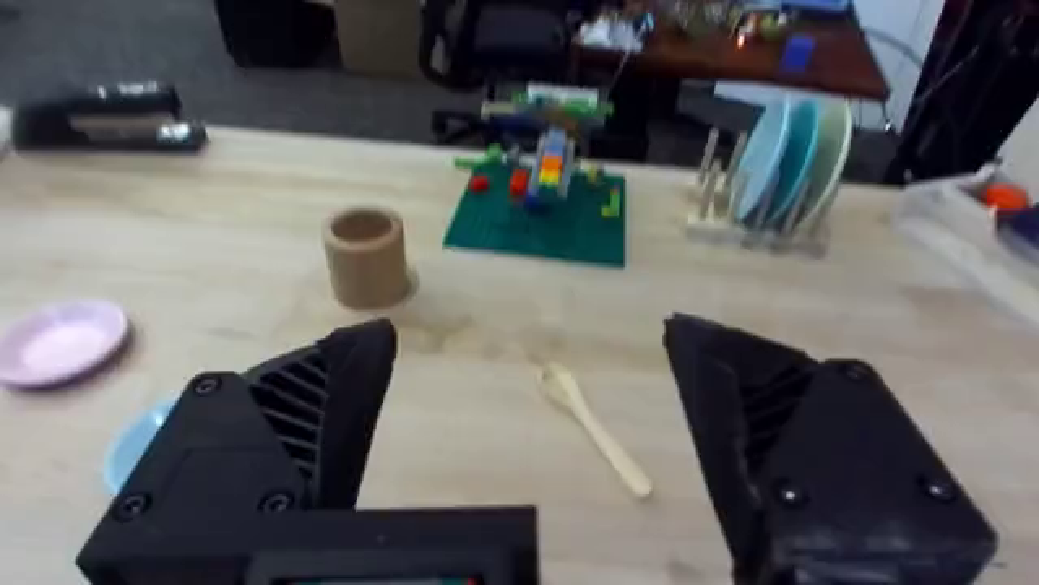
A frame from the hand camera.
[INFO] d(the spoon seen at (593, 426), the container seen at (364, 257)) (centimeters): 20
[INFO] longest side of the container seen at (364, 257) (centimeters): 8
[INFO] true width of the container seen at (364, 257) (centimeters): 6
